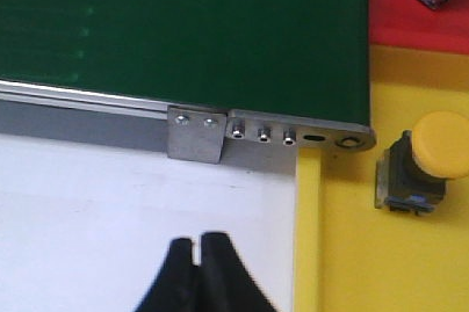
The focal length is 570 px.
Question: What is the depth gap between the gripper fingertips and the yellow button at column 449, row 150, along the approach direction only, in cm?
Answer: about 17.5 cm

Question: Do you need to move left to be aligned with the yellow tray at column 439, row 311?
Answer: no

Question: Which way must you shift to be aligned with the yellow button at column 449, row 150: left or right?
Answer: right

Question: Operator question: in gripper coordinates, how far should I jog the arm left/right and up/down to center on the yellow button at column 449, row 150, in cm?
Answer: right: 12.7 cm and down: 4.5 cm

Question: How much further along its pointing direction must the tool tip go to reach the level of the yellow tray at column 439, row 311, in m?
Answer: about 0.176 m

